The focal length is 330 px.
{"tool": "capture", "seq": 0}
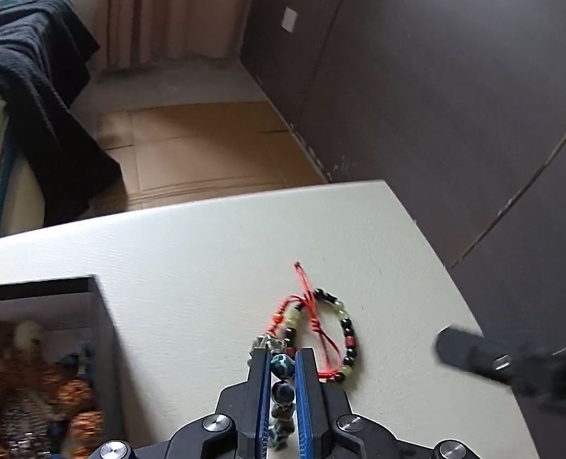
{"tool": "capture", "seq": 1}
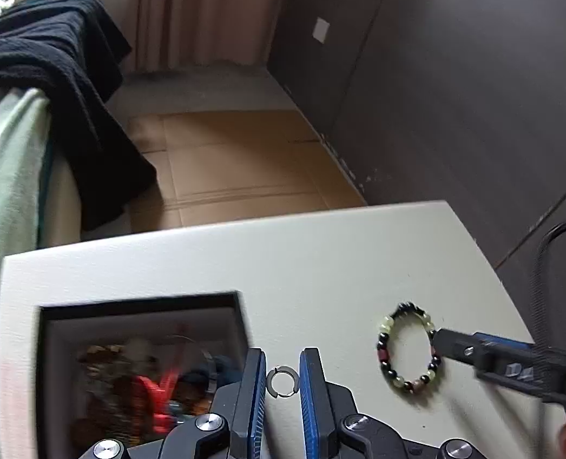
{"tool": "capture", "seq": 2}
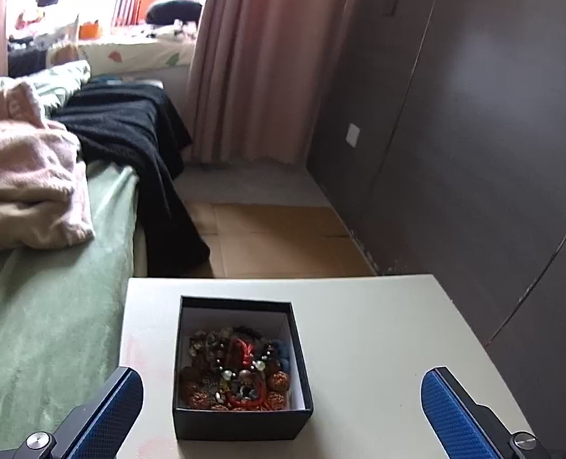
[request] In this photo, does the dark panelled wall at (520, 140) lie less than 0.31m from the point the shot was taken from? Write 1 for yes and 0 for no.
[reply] 0
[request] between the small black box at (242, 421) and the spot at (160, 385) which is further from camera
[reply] spot at (160, 385)
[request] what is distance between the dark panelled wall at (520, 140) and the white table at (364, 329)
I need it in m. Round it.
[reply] 0.63
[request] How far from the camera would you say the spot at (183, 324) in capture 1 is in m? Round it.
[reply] 0.16
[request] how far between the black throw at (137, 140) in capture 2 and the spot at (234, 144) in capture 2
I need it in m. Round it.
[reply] 1.01
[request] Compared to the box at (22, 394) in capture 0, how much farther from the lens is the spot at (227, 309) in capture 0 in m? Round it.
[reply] 0.08
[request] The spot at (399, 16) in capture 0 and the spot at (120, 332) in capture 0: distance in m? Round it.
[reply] 0.83
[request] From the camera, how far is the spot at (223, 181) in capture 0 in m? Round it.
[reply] 0.93
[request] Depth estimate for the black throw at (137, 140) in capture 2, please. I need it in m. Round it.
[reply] 0.66
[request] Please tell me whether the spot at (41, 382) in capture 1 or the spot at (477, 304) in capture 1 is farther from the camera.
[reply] spot at (477, 304) in capture 1
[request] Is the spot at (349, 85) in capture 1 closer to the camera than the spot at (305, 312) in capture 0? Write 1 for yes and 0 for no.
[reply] 0
